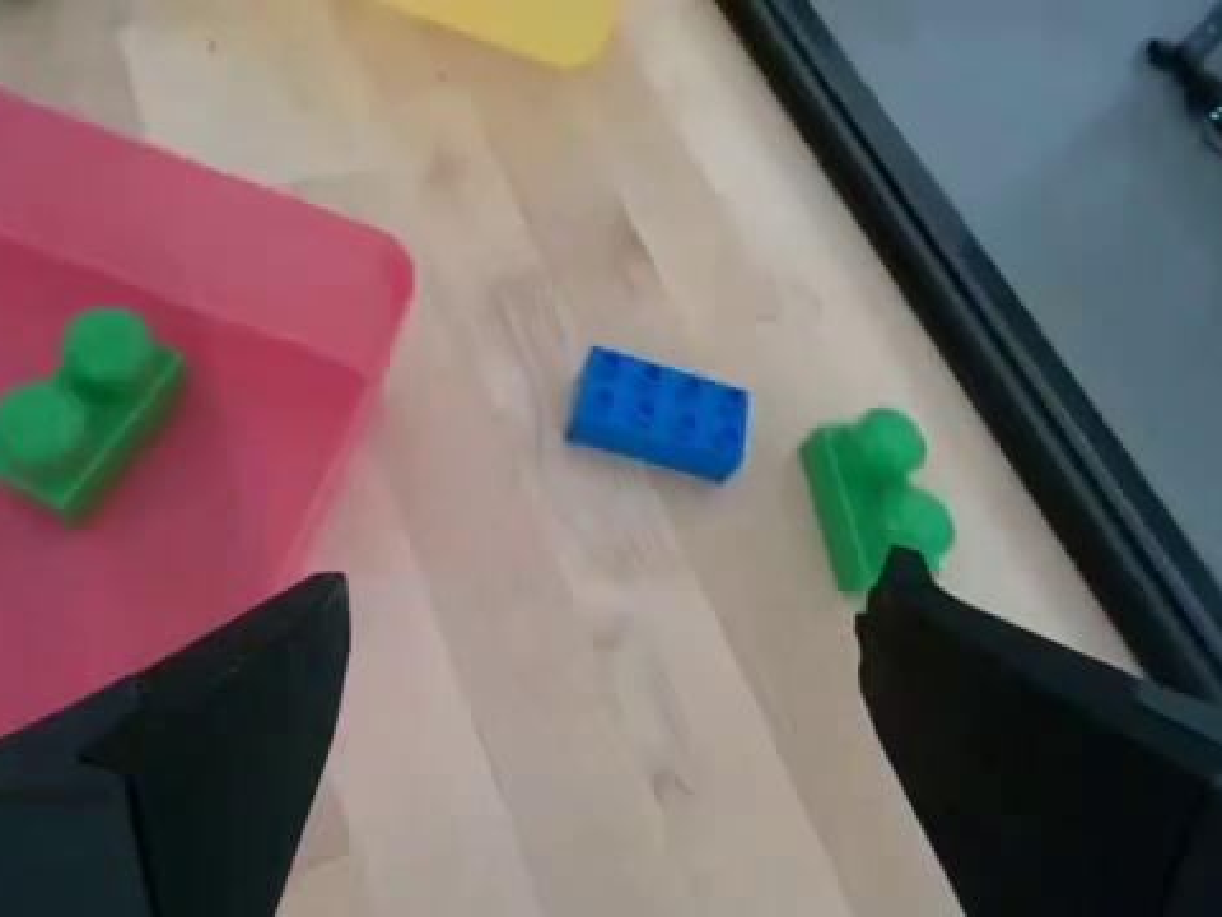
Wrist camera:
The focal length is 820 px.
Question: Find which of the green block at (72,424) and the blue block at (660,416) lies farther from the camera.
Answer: The blue block.

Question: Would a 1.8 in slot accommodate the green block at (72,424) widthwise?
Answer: Yes.

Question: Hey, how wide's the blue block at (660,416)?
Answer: 3.6 cm.

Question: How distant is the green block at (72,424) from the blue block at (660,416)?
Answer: 19.1 cm.

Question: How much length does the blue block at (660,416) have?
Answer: 6.3 cm.

